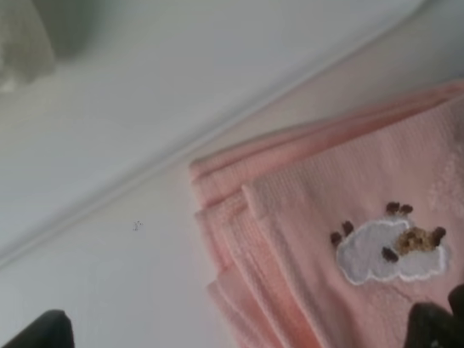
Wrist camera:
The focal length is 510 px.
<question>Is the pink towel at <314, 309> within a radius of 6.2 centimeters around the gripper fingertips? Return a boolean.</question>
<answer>false</answer>
